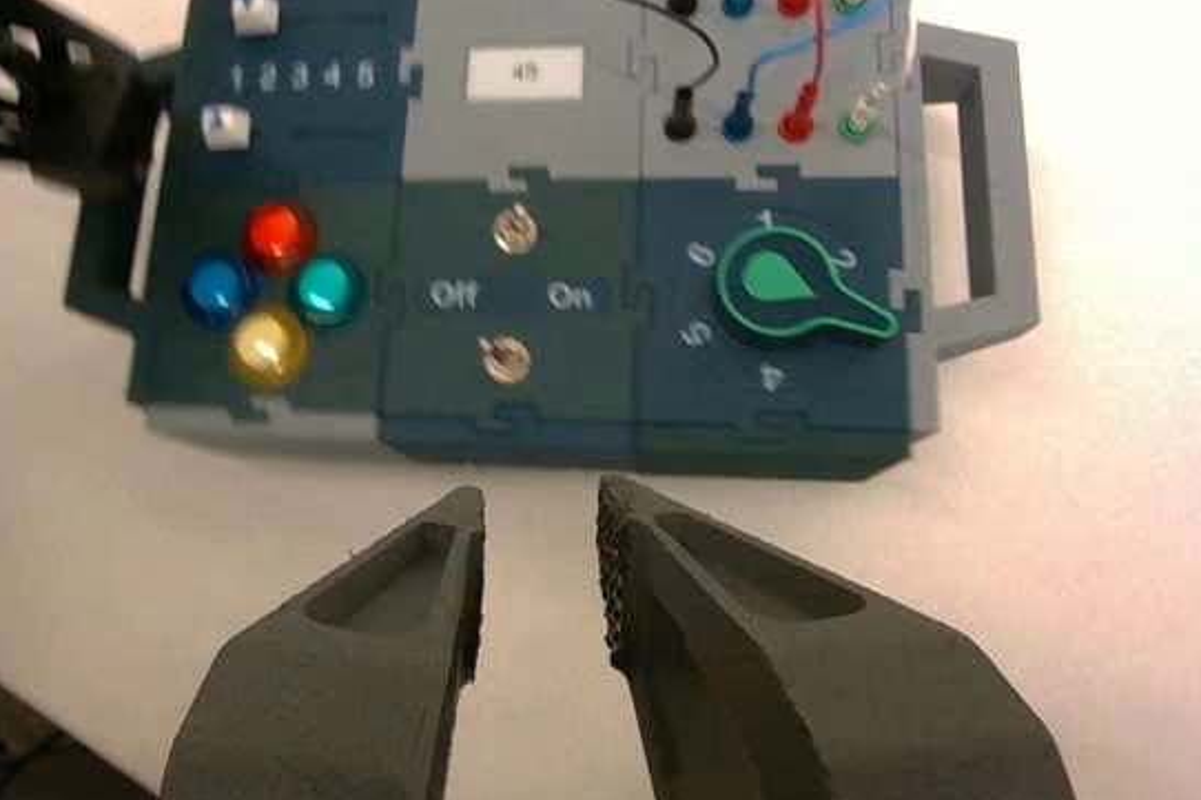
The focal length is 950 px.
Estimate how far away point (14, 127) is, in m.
0.337
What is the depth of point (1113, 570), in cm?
39.4
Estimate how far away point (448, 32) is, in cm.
41.0
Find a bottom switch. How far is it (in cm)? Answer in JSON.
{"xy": [506, 362], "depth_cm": 37.0}
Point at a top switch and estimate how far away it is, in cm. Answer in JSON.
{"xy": [515, 233], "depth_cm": 38.2}
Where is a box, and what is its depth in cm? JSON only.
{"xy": [524, 417], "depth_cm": 36.4}
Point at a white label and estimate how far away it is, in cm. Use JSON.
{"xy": [524, 76], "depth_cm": 39.9}
